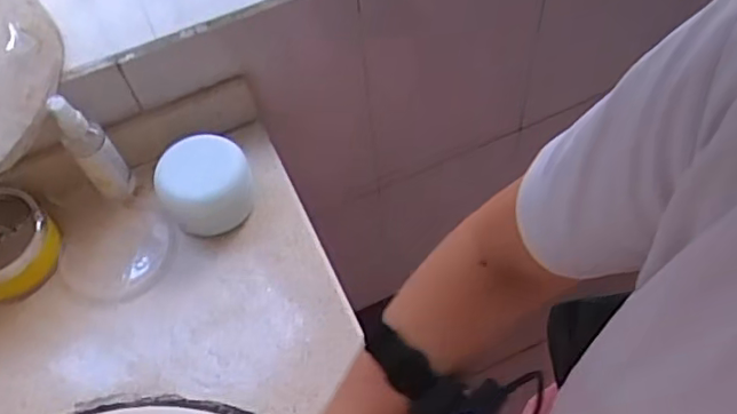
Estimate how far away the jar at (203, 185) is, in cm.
65.8
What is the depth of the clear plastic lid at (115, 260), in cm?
67.0
